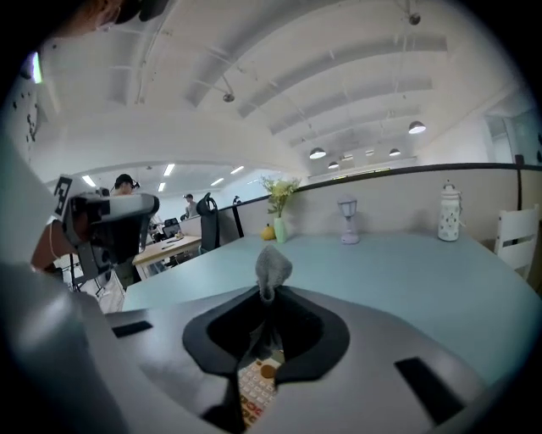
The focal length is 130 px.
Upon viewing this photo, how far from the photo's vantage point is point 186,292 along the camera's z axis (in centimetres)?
32.4

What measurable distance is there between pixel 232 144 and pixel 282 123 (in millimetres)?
1898

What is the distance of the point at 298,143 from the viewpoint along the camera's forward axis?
15.192ft

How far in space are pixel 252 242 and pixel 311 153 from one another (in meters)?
3.695

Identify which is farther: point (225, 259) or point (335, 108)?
point (335, 108)

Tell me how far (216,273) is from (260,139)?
13.840 feet

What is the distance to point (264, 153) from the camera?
3.791 m

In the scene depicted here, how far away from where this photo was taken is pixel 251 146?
3386 mm

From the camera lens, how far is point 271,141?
13.146 feet

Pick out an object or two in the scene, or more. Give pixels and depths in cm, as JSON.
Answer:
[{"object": "cloth", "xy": [273, 268], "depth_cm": 10.0}]

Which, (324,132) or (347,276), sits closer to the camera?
(347,276)

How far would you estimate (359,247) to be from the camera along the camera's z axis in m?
0.383

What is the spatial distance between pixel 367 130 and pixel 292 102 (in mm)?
3424

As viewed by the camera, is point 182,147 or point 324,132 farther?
point 324,132

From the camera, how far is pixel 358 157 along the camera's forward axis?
466.5 centimetres

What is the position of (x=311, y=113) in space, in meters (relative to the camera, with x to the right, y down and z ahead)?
(1.227, -3.261, 3.126)

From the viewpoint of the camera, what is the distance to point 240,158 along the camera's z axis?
310.4 cm

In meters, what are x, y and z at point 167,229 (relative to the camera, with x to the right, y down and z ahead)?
(-2.215, 0.199, 2.278)
